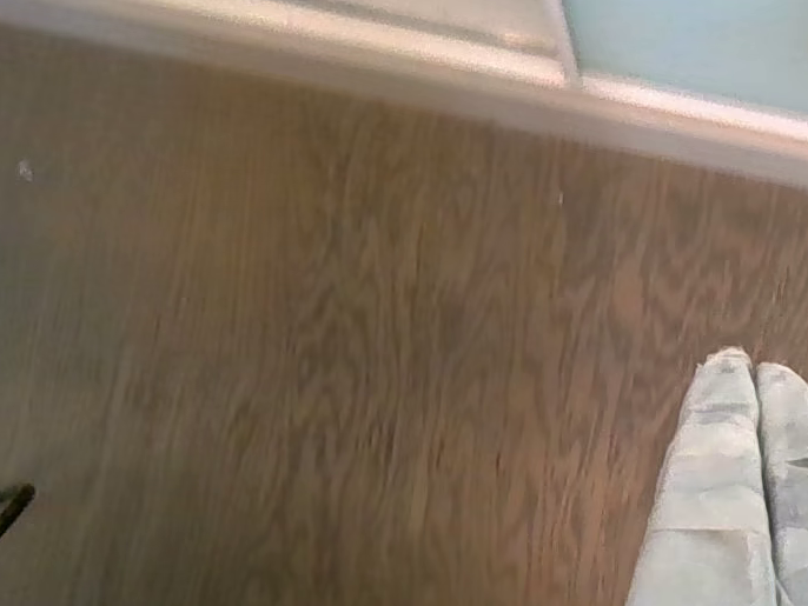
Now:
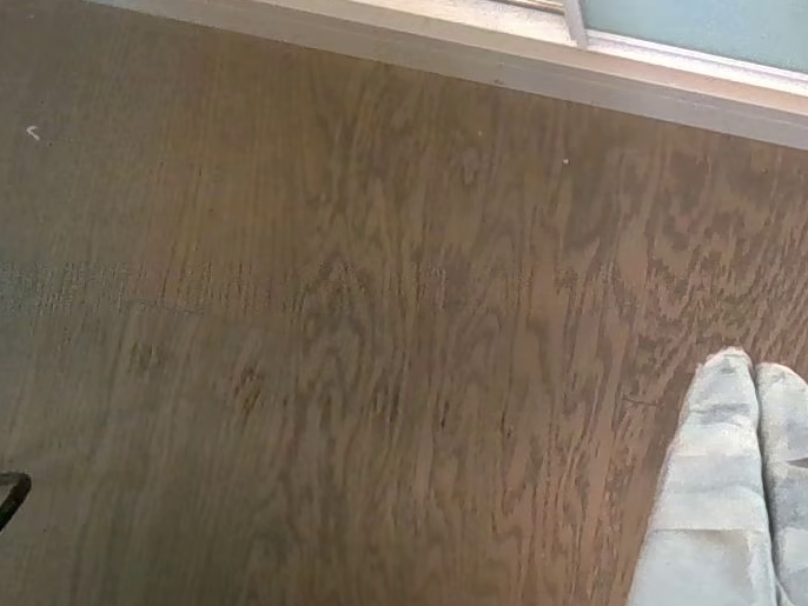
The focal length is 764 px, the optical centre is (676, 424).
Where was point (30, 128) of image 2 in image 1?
[22, 167]
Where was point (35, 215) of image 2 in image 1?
[28, 254]
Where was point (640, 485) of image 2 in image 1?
[635, 524]
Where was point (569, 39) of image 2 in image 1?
[562, 79]
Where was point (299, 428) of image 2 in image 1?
[294, 467]
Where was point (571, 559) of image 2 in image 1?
[566, 598]
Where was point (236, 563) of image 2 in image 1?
[230, 602]
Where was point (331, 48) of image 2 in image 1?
[325, 85]
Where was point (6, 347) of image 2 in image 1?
out of view
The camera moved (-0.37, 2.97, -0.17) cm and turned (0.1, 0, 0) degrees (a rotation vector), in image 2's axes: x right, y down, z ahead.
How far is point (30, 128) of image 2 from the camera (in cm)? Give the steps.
In image 1: (22, 167)
Lens distortion: small
With the camera's turn undone = (22, 167) rotated by (-0.1, 0, 0) degrees = (22, 168)
Parallax in y = 168 - 128 = 40 px
Pixels from centre = 168 - 424 = -256 px
Depth = (focal length * move down - pixels from centre * move ahead) / parallax = (764 * 2.97 - (-256) * (-0.17)) / 40 = (2269.08 - 43.52) / 40 = 2225.56 / 40 = 55.6 cm
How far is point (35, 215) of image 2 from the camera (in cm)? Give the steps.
In image 1: (28, 254)
Lens distortion: small
With the camera's turn undone = (28, 254) rotated by (-0.1, 0, 0) degrees = (28, 255)
Parallax in y = 255 - 215 = 40 px
Pixels from centre = 255 - 424 = -169 px
Depth = (focal length * move down - pixels from centre * move ahead) / parallax = (764 * 2.97 - (-169) * (-0.17)) / 40 = (2269.08 - 28.73) / 40 = 2240.35 / 40 = 56.0 cm
